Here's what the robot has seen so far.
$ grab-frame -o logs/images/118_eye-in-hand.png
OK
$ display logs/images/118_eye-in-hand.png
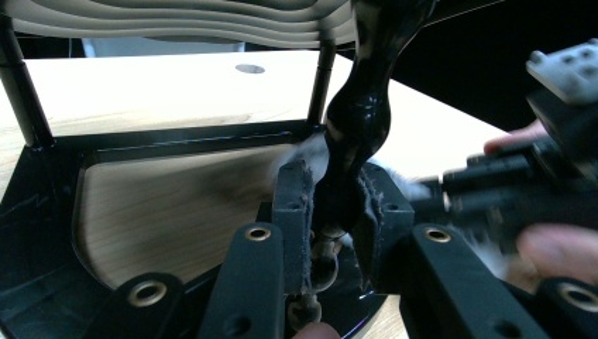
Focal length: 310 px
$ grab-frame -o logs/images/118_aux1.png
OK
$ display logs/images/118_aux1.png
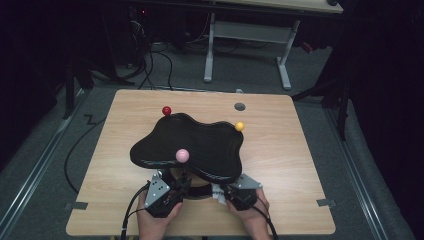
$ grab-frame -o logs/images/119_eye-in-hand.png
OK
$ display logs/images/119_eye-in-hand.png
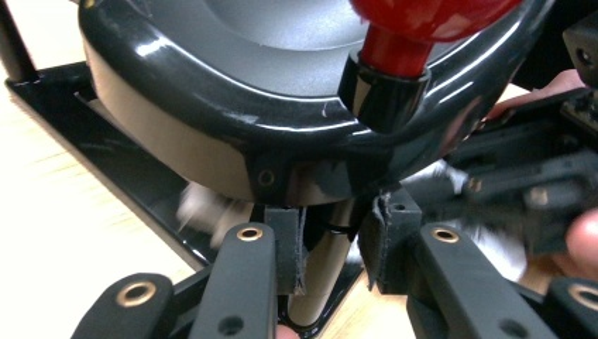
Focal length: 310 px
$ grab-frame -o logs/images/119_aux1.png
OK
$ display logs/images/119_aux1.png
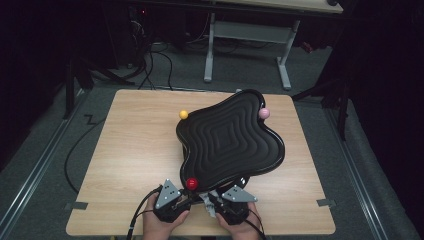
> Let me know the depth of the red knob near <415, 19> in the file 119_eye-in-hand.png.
about 4.7 cm
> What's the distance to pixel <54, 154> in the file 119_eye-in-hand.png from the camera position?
about 19.3 cm
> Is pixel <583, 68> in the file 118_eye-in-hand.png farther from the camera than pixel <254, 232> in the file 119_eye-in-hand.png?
yes
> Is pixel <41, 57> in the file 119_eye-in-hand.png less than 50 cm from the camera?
yes
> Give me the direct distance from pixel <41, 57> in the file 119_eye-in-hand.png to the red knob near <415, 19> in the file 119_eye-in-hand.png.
about 35.9 cm
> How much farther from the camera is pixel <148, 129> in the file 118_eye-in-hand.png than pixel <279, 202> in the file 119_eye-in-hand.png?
23.8 cm
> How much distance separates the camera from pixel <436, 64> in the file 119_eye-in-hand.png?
about 6.6 cm
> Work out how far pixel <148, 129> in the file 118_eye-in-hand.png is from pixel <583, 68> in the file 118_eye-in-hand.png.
about 33.4 cm
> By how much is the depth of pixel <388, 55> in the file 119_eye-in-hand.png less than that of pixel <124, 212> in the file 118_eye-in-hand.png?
16.2 cm
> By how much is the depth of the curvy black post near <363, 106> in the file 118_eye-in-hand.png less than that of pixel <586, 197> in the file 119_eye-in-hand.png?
3.4 cm
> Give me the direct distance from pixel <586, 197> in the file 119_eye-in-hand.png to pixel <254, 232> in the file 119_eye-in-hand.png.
about 12.4 cm
